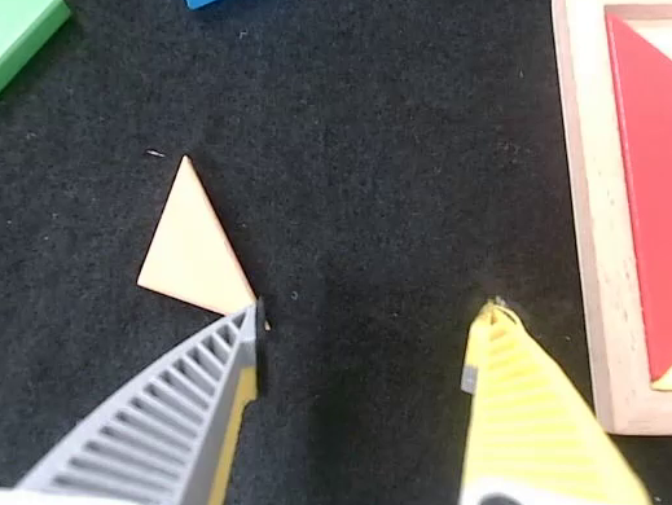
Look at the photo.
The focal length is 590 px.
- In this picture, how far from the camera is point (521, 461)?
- 3.5 in
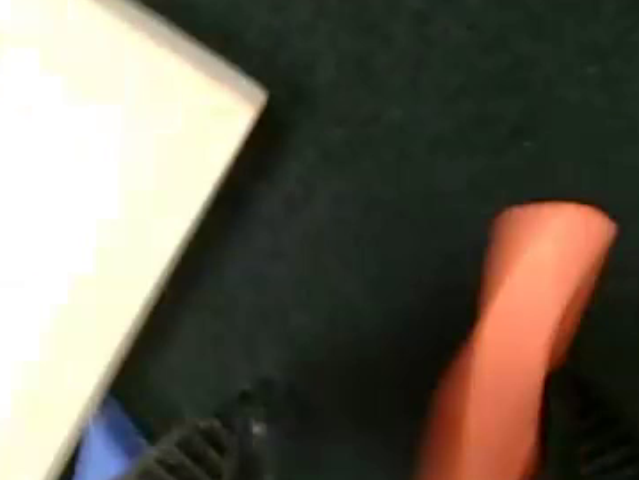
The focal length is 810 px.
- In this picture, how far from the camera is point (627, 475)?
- 3.8 in
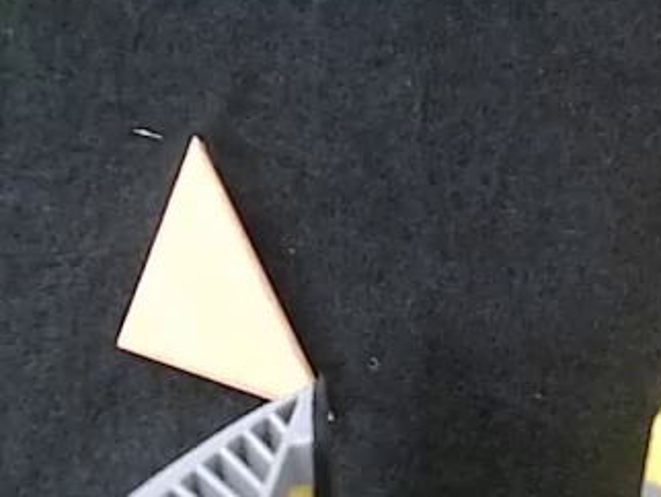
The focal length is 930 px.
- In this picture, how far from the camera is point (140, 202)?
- 6.1 in
